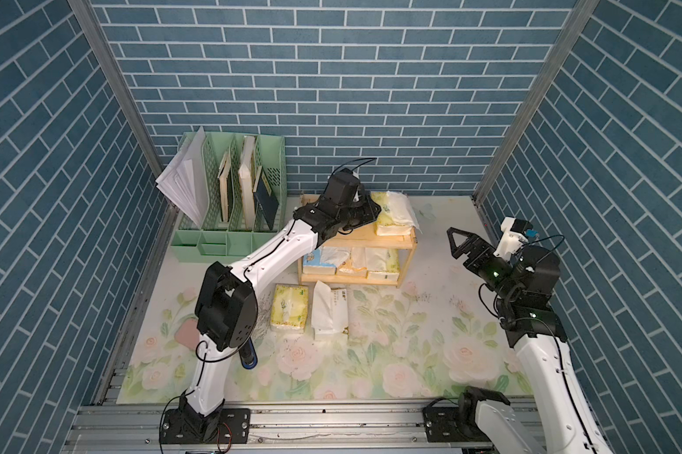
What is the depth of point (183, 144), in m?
1.022
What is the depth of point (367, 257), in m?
0.979
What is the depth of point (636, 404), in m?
0.677
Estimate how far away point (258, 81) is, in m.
0.926
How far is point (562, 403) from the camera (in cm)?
44.4
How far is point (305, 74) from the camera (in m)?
0.911
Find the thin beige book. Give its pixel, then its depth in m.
(224, 171), 1.013 m
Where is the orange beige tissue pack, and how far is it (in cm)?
(347, 267), 96.0 cm
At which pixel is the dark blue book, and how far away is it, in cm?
(265, 195), 110.7 cm
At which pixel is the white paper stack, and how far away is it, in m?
(184, 185), 0.929 m
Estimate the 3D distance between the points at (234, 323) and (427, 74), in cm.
83.7
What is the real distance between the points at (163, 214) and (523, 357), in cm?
119.2
